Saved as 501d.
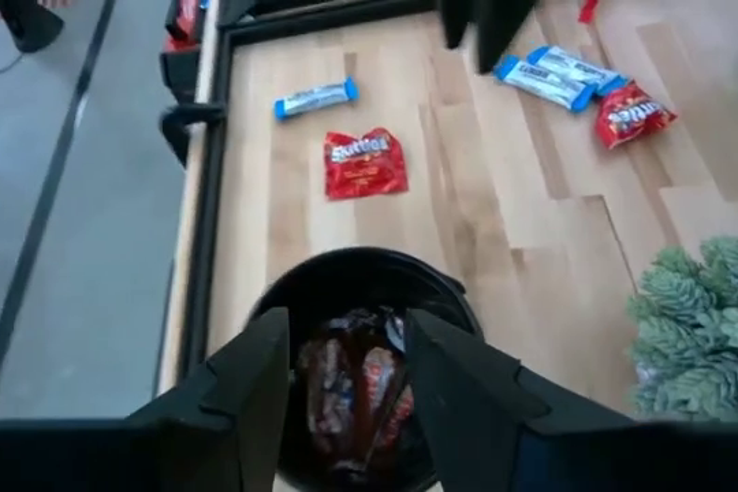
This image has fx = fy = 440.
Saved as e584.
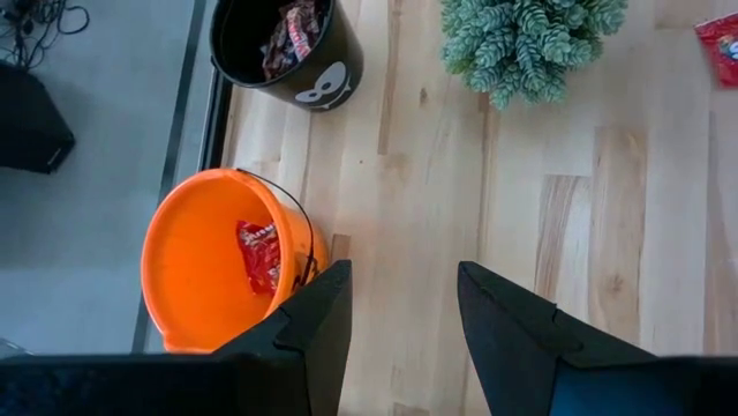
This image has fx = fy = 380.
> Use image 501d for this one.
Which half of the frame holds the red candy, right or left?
right
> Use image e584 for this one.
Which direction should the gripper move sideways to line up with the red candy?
left
